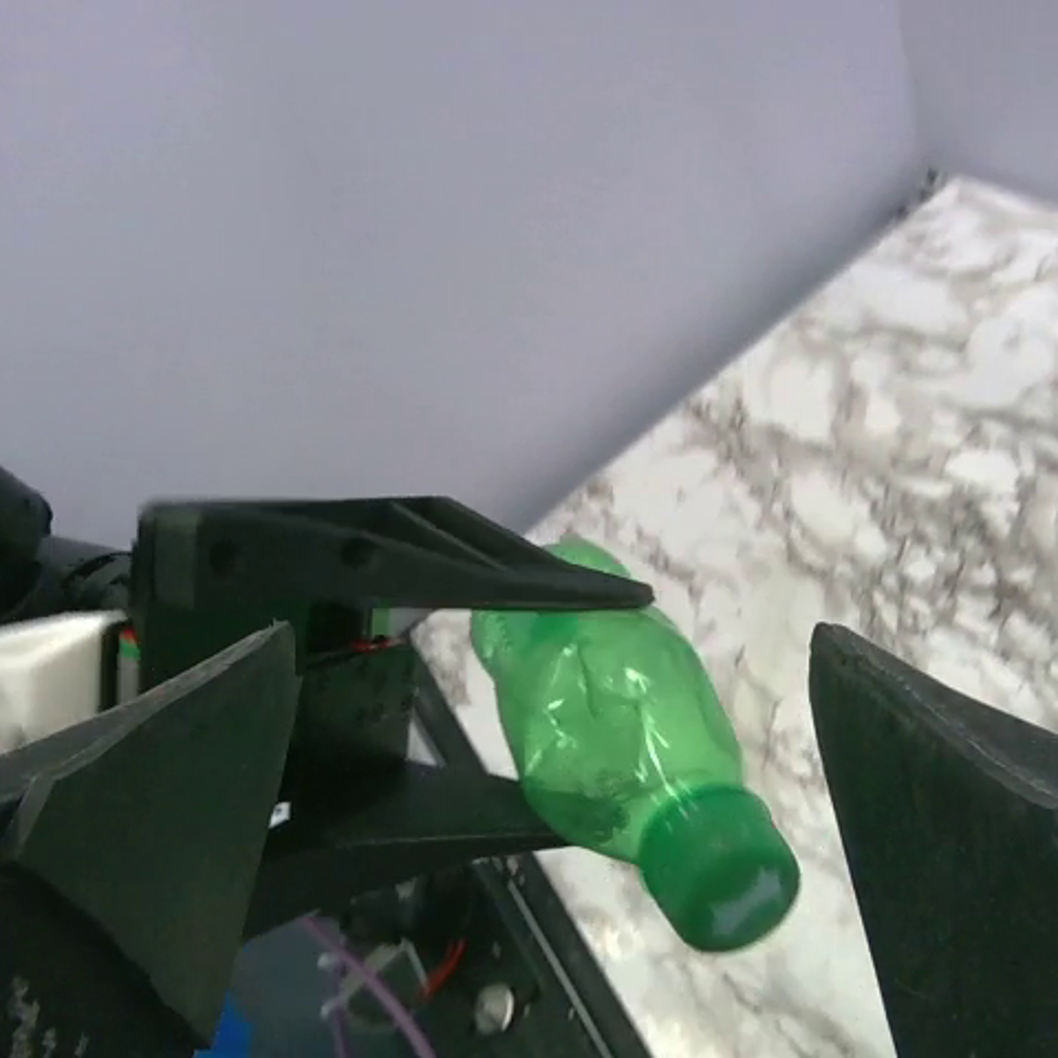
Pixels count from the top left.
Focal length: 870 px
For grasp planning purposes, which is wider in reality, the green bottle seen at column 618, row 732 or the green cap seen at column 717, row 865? The green bottle
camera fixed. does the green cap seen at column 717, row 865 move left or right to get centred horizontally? Left
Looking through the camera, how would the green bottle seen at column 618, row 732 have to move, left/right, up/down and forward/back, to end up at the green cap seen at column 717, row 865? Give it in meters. 0.019 m right, 0.020 m down, 0.029 m back
